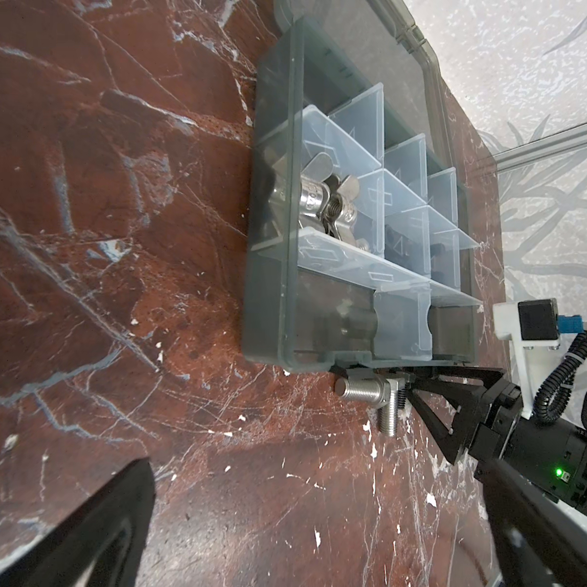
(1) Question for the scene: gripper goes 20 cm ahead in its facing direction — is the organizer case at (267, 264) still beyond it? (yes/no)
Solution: no
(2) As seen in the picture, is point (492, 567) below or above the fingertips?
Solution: below
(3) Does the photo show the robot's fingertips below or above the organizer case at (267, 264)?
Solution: below
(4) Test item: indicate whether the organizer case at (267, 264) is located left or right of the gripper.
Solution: left
